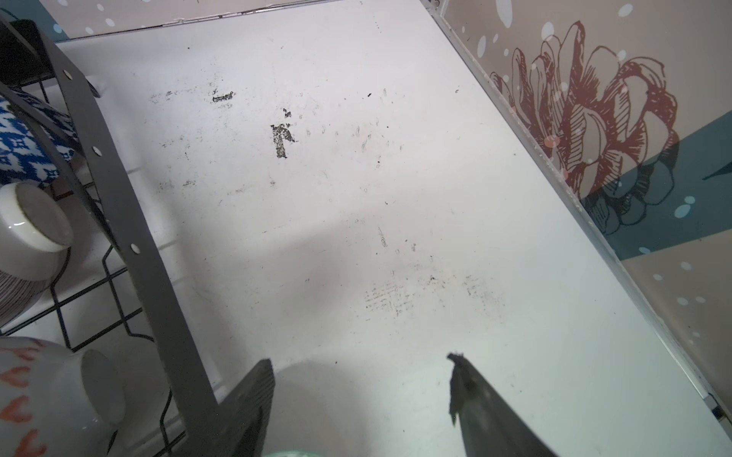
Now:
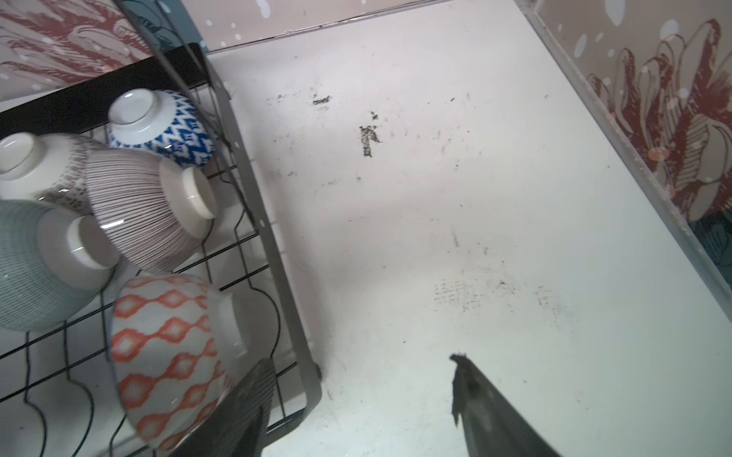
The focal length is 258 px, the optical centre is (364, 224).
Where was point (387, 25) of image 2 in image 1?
[296, 18]
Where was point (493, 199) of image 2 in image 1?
[417, 193]
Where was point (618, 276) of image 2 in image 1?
[533, 256]
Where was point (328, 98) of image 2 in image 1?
[232, 95]
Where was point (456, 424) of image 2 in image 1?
[399, 443]
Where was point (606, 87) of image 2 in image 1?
[506, 83]
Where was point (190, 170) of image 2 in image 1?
[10, 188]
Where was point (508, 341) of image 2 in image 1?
[443, 338]
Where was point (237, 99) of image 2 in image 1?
[109, 96]
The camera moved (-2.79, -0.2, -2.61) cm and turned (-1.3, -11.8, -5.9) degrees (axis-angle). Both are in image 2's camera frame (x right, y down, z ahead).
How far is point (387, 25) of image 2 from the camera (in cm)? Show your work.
In image 1: (296, 18)
Lens distortion: small, but non-square pixels can throw off triangulation
Depth by eye ≈ 41.0 cm
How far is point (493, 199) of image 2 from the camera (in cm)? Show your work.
In image 1: (417, 193)
Lens distortion: small
Without the rotation = (417, 193) rotated by (1.3, 11.8, 5.9) degrees = (479, 194)
Disparity in x = 479 − 493 = -14 px
Pixels from centre = 479 − 364 = 115 px
Depth = (focal length × move right − pixels from centre × move ahead) / disparity = (258 × (-2.79) − 115 × (-2.61)) / (-14) = (-719.82 − (-300.15)) / (-14) = -419.67 / (-14) = 30.0 cm
